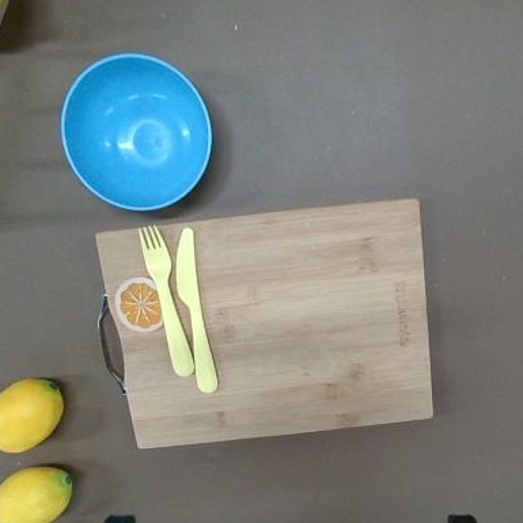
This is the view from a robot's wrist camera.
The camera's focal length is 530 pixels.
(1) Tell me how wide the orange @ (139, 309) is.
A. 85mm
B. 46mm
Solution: B
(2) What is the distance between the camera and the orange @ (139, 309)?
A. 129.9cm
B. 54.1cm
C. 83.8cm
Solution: B
